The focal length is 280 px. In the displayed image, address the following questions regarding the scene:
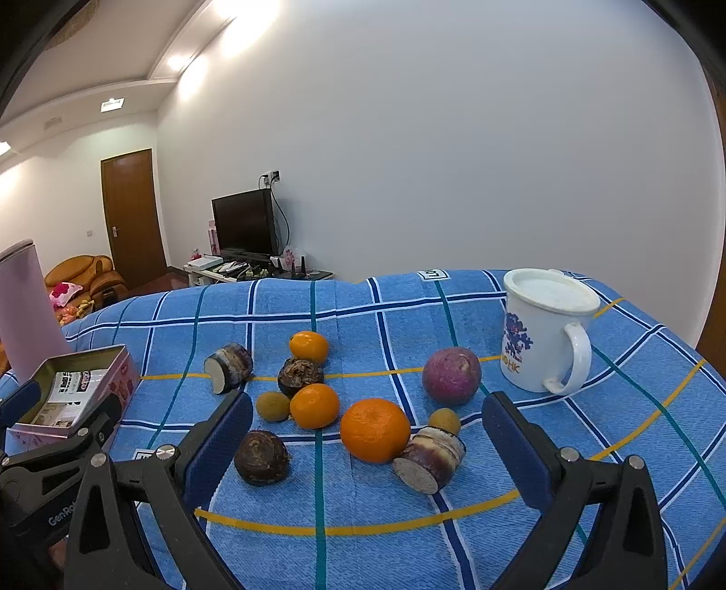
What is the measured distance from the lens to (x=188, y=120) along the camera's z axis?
2045 millimetres

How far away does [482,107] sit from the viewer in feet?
2.763

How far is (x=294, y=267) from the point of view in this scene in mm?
1450

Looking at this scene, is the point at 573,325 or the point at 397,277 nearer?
the point at 573,325

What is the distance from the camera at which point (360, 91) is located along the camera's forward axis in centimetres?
109.0

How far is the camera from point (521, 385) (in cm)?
23.7

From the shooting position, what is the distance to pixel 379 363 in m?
0.290

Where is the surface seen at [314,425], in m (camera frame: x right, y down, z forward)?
(-0.040, 0.088, 0.203)

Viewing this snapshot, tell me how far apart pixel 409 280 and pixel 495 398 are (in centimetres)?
25.5

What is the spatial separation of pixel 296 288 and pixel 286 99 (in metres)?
1.705

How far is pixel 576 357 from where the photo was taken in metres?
0.170

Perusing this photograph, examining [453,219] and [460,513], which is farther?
[453,219]

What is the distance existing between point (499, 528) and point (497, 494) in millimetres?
25

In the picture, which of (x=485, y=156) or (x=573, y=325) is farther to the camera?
(x=485, y=156)

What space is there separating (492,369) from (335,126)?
4.841 feet

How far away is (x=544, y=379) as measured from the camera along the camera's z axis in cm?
21.8

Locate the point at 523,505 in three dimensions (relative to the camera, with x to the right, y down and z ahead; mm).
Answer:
(100, 122, 124)

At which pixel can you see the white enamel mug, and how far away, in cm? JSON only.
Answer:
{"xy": [547, 341], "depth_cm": 20.0}

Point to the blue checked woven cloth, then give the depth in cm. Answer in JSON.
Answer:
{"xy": [566, 435], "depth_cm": 17.2}
